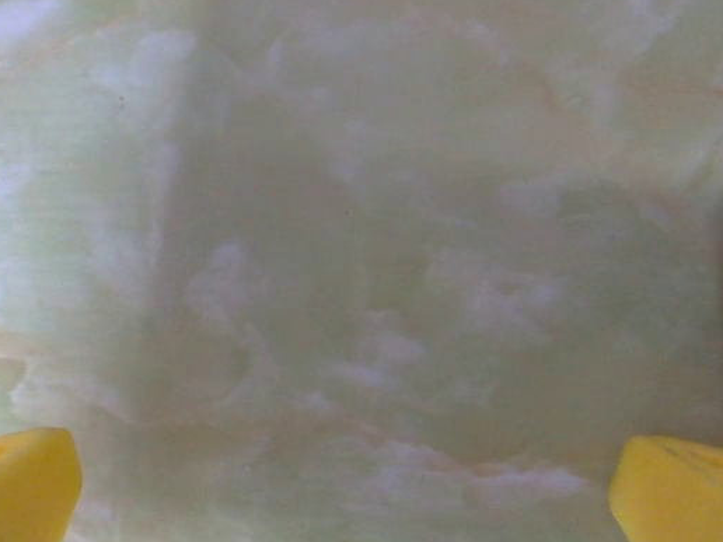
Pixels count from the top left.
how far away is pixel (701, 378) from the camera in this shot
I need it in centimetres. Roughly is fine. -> 9 centimetres.
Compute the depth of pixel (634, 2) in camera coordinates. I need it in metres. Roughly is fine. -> The depth is 0.09 metres.
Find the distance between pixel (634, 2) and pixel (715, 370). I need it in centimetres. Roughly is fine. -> Close to 6 centimetres.
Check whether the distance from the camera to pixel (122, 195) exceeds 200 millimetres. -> no
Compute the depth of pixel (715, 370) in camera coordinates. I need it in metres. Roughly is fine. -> Looks like 0.09 metres.
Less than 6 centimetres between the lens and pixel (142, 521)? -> no
